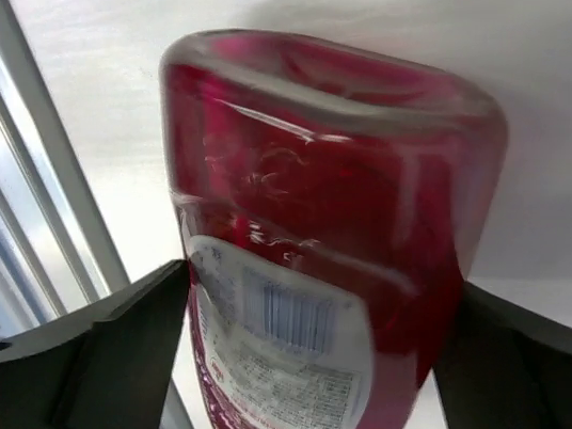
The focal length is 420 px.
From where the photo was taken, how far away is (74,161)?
0.176 metres

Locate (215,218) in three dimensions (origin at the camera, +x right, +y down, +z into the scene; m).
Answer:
(-0.017, 0.001, 0.102)

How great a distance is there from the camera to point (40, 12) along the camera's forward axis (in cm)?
14.6

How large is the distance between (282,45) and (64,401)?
9.3cm

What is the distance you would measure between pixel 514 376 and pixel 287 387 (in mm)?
62

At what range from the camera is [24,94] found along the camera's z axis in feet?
0.547

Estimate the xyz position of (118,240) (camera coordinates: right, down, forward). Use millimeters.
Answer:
(-75, 12, 190)

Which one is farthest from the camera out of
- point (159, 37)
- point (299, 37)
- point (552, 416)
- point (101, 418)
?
point (159, 37)

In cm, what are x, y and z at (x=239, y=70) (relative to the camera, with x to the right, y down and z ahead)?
(-1.0, -3.2, 9.3)

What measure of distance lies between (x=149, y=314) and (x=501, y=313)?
88 millimetres

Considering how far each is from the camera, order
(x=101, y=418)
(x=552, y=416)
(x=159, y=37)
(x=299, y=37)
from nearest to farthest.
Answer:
(x=552, y=416), (x=101, y=418), (x=299, y=37), (x=159, y=37)

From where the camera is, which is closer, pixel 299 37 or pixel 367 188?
pixel 367 188

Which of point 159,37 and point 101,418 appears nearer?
point 101,418

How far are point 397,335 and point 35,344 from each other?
76mm

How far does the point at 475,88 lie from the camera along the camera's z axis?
11.0 centimetres

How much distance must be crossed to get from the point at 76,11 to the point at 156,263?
0.335 feet

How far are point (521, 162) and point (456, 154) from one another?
50mm

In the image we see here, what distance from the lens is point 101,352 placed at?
8.8cm

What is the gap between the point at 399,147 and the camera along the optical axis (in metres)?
0.078

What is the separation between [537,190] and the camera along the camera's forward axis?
119 mm

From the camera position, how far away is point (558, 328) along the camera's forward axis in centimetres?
8.4

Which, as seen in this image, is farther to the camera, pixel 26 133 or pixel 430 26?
pixel 26 133

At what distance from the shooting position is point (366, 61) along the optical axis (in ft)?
0.354
